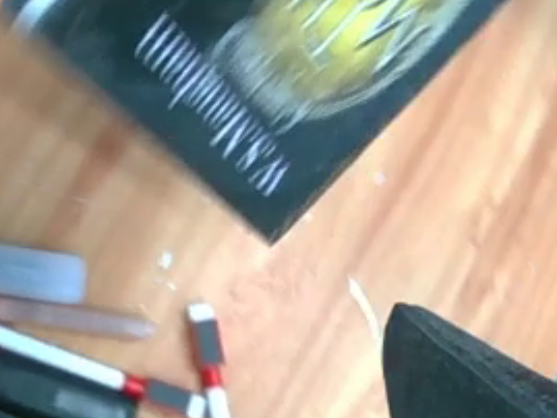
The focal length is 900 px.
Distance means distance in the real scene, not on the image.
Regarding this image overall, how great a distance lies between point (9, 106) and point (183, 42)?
9.50 inches

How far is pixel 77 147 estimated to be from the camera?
0.444m

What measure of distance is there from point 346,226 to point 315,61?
0.226m

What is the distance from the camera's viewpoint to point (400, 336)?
0.477ft

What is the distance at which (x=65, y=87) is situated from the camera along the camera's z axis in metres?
0.449

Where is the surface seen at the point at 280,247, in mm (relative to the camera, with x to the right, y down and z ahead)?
(-1, 20, 469)

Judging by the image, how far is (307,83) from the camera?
10.54 inches

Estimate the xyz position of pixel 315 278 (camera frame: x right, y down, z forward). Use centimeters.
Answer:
(1.7, 3.6, 47.1)

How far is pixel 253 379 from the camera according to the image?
0.448 metres

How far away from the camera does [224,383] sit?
1.451 feet

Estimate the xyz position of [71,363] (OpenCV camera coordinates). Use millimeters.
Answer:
(-98, 72, 411)

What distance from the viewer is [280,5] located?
0.239m

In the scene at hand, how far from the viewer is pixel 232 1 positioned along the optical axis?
22.6cm

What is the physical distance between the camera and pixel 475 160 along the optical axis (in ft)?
1.697

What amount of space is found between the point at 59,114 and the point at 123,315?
4.22 inches

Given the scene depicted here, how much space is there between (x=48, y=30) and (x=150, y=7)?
26 mm
